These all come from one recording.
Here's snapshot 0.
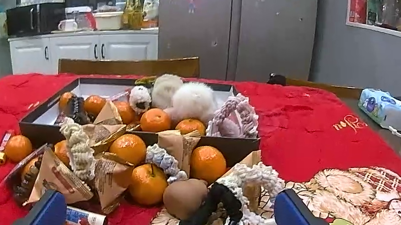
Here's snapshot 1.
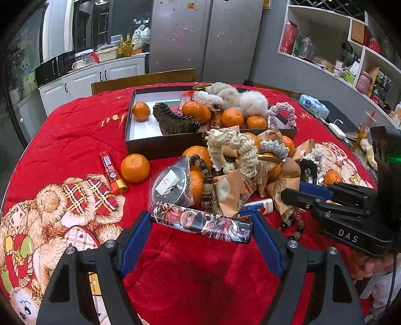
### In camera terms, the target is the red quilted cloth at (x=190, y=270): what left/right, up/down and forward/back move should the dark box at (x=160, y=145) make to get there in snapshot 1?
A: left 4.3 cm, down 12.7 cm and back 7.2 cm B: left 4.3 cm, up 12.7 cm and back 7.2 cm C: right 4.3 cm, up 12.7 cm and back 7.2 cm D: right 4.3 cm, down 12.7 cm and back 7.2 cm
D

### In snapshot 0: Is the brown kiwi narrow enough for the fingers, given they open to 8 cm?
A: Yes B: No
A

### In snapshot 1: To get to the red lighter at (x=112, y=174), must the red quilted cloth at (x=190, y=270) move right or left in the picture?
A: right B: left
B

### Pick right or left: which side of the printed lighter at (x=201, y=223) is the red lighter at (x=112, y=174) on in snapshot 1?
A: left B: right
A

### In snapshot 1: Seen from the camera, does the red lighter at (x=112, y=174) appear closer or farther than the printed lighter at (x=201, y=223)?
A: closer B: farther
B

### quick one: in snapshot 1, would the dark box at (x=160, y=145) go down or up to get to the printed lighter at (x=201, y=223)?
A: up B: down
B

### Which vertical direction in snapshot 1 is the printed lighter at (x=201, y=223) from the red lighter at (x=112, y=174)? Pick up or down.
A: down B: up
A

